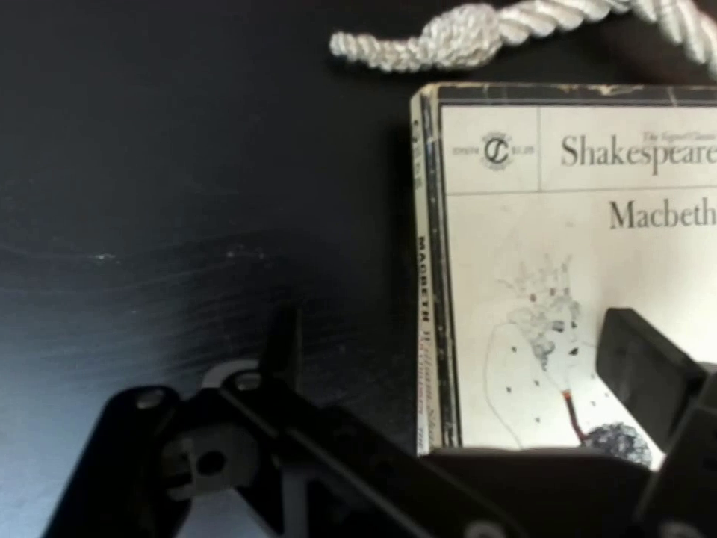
the pale Macbeth book seen at x=586, y=246 camera range - 161 mm
the point at x=514, y=25 camera range - 174 mm
the point at x=683, y=206 camera range - 169 mm
the point at x=89, y=47 camera range - 153 mm
the point at x=101, y=304 camera range - 152 mm
the point at x=382, y=450 camera range - 88 mm
viewer distance to the point at x=57, y=137 - 150 mm
